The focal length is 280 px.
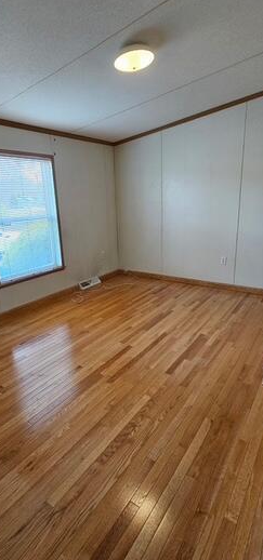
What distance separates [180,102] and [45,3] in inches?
83.5

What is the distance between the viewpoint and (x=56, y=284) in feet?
13.2

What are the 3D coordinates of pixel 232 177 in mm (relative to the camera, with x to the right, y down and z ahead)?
(1333, -1353, 3759)

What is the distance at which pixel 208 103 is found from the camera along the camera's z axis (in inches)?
137

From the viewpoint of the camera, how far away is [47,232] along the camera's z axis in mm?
3810

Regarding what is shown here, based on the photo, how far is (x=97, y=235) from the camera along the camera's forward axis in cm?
466

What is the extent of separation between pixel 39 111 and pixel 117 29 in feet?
4.80

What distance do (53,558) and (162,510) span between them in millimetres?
467

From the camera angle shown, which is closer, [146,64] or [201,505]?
[201,505]

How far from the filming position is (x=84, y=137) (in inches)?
163

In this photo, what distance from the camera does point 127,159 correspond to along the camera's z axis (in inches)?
183

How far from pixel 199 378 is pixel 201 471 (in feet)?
2.51

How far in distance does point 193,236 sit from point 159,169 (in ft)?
3.79

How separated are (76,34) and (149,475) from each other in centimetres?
269

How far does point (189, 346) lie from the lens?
8.40ft

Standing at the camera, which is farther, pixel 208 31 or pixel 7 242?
pixel 7 242

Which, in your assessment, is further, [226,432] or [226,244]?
[226,244]

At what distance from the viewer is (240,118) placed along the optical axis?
3557 millimetres

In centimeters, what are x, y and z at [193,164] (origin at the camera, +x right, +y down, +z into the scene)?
(87, -163, 402)

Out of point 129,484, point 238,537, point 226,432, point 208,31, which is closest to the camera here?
point 238,537

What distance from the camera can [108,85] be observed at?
2.71 metres

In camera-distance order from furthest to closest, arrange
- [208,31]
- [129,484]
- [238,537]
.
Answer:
1. [208,31]
2. [129,484]
3. [238,537]

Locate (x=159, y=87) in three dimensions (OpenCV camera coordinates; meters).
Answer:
(0.29, -1.97, 2.90)
